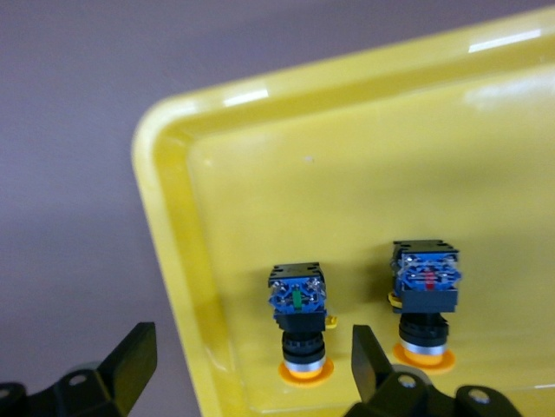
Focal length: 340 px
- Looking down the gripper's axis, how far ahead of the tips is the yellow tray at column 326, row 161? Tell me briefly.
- 6.7 centimeters from the fingertips.
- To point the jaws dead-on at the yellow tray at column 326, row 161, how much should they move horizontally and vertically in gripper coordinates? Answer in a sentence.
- You'd move 4.2 centimeters right and 8.4 centimeters up.
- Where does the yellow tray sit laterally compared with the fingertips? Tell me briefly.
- Maybe 4.2 centimeters right.
